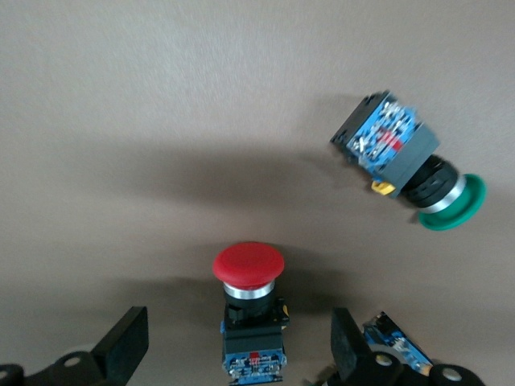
If the photo is cropped starting at the upper edge, would the green button located at column 410, row 164 be removed before the red button located at column 252, row 310?
Yes

Which way, right or left in the camera view, would the red button located at column 252, row 310 need to slide to close the horizontal gap with the green button located at column 410, row 164?
Right

From the camera's view, which way, right or left, would the green button located at column 410, row 164 need to slide to meet the gripper?
Left

